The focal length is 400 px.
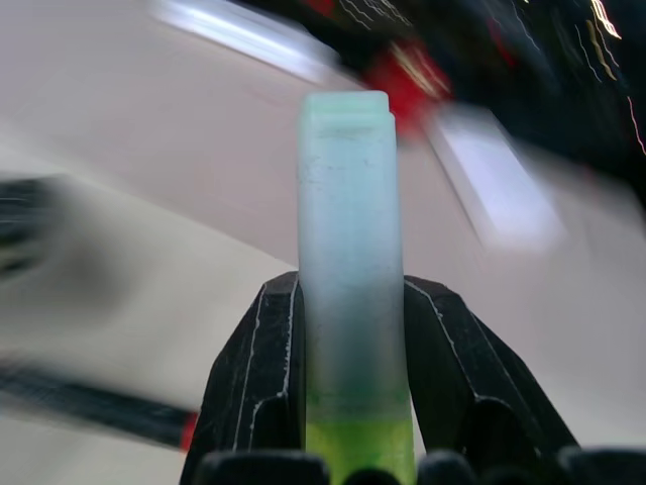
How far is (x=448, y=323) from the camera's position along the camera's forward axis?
0.069 m

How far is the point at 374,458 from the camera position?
8.4 cm

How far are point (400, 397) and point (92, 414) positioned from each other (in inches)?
6.63

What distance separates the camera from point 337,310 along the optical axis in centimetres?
8.5

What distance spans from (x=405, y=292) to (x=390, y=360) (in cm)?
1.5

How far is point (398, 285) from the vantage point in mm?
87

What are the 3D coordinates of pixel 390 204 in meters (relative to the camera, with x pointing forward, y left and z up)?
(0.091, -0.016, 0.009)

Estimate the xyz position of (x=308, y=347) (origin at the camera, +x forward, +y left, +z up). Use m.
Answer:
(0.086, 0.002, -0.023)

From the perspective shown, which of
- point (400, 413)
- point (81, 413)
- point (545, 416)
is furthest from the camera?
point (81, 413)

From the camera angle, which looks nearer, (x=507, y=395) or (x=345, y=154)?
(x=507, y=395)

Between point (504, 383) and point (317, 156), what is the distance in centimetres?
5.9

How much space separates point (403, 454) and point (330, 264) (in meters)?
0.043

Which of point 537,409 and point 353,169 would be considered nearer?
point 537,409

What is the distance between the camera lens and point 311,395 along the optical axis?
0.277 ft

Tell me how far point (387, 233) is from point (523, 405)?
4.3 centimetres

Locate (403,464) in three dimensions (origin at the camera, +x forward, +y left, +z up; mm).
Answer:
(84, -18, -47)

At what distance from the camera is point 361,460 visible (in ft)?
0.275

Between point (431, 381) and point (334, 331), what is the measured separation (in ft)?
0.074

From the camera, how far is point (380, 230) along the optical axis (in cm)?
8.9

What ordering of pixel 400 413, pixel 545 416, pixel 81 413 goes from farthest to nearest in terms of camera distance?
pixel 81 413 > pixel 400 413 > pixel 545 416

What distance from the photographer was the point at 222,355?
66 mm

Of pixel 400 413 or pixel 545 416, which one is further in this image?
pixel 400 413

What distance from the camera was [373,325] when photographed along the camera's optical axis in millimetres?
85
